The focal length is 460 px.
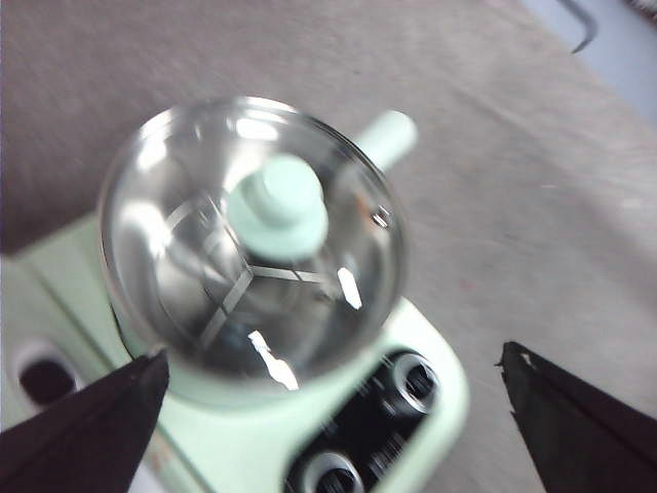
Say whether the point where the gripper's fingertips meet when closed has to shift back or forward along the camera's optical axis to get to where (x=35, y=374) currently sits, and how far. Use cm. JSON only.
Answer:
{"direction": "forward", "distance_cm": 7.3}

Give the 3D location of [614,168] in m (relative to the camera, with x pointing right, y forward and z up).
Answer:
(0.360, 0.606, 0.101)

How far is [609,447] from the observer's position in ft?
0.263

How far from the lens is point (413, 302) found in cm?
42.2

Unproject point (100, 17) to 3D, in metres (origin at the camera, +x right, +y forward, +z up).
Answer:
(-0.218, 0.432, 0.212)

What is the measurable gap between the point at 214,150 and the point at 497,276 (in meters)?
0.321

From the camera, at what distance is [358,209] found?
272 mm

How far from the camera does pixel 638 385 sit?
0.466 metres

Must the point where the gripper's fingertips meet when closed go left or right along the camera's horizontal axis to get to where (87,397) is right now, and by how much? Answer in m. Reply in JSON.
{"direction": "left", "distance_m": 0.051}

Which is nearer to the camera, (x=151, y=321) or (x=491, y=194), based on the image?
(x=151, y=321)

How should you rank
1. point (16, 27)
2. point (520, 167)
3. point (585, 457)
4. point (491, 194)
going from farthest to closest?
point (520, 167) → point (491, 194) → point (16, 27) → point (585, 457)

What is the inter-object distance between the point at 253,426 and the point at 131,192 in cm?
15.1

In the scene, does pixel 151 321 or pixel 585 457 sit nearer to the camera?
pixel 585 457

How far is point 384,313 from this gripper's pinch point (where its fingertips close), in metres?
0.125

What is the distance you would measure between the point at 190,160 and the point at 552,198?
44.0 cm

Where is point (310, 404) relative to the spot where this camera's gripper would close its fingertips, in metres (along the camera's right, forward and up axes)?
(-0.017, 0.172, -0.070)

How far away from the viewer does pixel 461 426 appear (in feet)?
1.271

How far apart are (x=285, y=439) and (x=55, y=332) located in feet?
0.467

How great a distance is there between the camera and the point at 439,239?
0.462m

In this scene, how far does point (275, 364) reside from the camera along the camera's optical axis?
227 mm

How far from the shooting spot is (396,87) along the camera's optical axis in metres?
0.531

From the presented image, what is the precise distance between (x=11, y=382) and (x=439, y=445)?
0.820 ft

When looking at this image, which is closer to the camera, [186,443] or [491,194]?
[186,443]

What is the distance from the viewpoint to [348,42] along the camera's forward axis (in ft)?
1.754

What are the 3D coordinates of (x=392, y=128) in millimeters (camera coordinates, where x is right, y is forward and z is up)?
(41, 342, 87)

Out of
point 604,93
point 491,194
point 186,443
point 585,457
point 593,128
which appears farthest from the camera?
point 604,93

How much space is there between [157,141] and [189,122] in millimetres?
20
